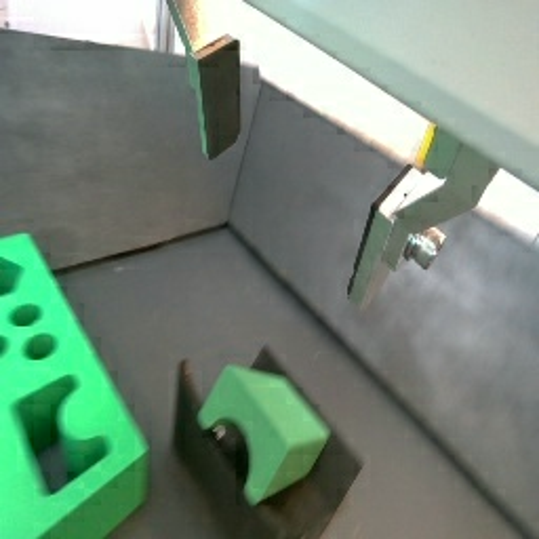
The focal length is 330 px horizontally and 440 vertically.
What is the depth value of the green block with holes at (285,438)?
197 millimeters

